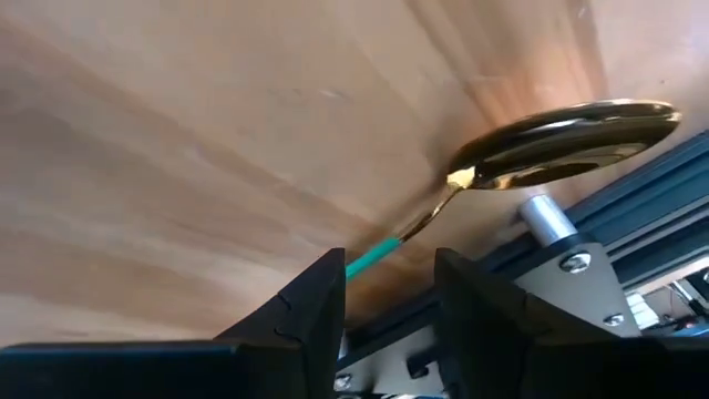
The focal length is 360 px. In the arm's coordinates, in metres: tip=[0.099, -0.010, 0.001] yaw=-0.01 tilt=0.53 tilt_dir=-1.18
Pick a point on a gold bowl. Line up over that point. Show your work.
Gold bowl: pixel (565, 137)
Going straight down, the gripper lands at: (382, 229)
Error right in the picture ≈ 0.038 m
Error up in the picture ≈ 0.042 m
Picture right, in the arm's axes = (cos(yaw), sin(yaw)) = (cos(-0.01), sin(-0.01)) = (1.000, -0.010)
Picture up, in the arm's axes = (-sin(yaw), cos(yaw)) = (0.010, 1.000)
Move = error right * picture right + error up * picture up = 0.038 * (1.000, -0.010) + 0.042 * (0.010, 1.000) = (0.038, 0.042) m
Goal = tip + move = (0.099, -0.010) + (0.038, 0.042) = (0.137, 0.032) m
Distance to move = sqrt(0.038^2 + 0.042^2) = 0.057 m
Lined up before moving (within 0.02 m)? 0.057 >= 0.02, so no
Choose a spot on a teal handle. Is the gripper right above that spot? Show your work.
Teal handle: pixel (371, 257)
Going straight down, the gripper lands at: (382, 229)
Error right in the picture ≈ -0.004 m
Error up in the picture ≈ -0.013 m
Picture right, in the arm's axes = (cos(yaw), sin(yaw)) = (cos(-0.01), sin(-0.01)) = (1.000, -0.010)
Picture up, in the arm's axes = (-sin(yaw), cos(yaw)) = (0.010, 1.000)
Move = error right * picture right + error up * picture up = -0.004 * (1.000, -0.010) + (-0.013) * (0.010, 1.000) = (-0.004, -0.013) m
Goal = tip + move = (0.099, -0.010) + (-0.004, -0.013) = (0.095, -0.023) m
Distance to move = sqrt((-0.004)^2 + (-0.013)^2) = 0.014 m
Lined up (within 0.02 m)? 0.014 < 0.02, so yes
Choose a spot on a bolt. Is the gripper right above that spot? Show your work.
Bolt: pixel (576, 261)
Going straight down, the gripper lands at: (382, 229)
Error right in the picture ≈ 0.060 m
Error up in the picture ≈ -0.006 m
Picture right, in the arm's axes = (cos(yaw), sin(yaw)) = (cos(-0.01), sin(-0.01)) = (1.000, -0.010)
Picture up, in the arm's axes = (-sin(yaw), cos(yaw)) = (0.010, 1.000)
Move = error right * picture right + error up * picture up = 0.060 * (1.000, -0.010) + (-0.006) * (0.010, 1.000) = (0.060, -0.007) m
Goal = tip + move = (0.099, -0.010) + (0.060, -0.007) = (0.159, -0.017) m
Distance to move = sqrt(0.060^2 + (-0.007)^2) = 0.060 m
Lined up (within 0.02 m)? 0.060 >= 0.02, so no
